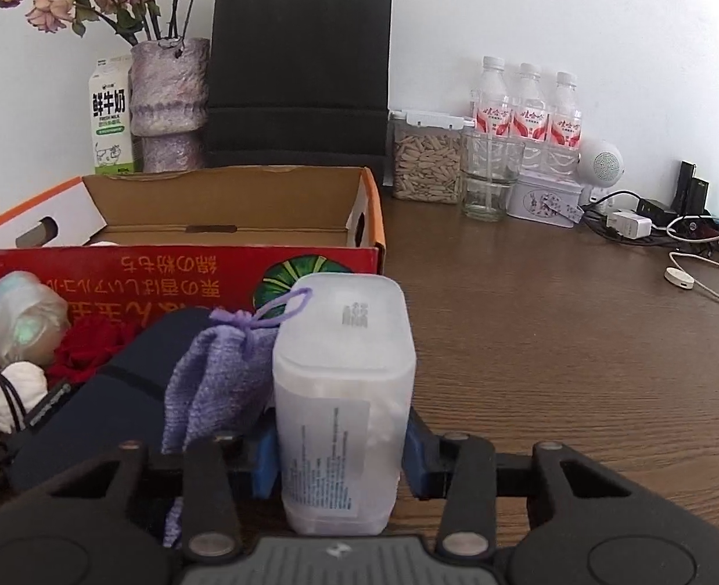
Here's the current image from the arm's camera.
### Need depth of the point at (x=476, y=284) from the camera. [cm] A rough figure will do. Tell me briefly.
The point at (x=476, y=284) appears at a camera distance of 36 cm.

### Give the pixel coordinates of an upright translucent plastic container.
(x=342, y=401)

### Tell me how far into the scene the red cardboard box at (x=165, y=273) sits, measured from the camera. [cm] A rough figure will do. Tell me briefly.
The z-distance from the camera to the red cardboard box at (x=165, y=273) is 22 cm.

